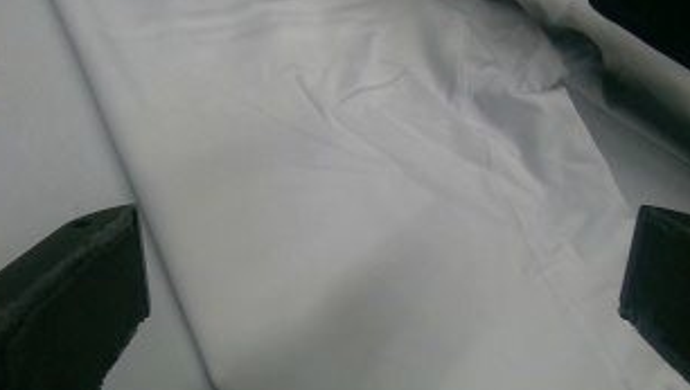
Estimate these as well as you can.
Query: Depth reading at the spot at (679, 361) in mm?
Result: 79 mm
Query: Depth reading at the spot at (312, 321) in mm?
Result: 154 mm
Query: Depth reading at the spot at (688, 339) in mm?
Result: 77 mm
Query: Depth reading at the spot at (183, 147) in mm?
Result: 170 mm
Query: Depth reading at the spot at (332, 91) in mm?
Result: 206 mm
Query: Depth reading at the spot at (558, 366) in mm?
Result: 175 mm
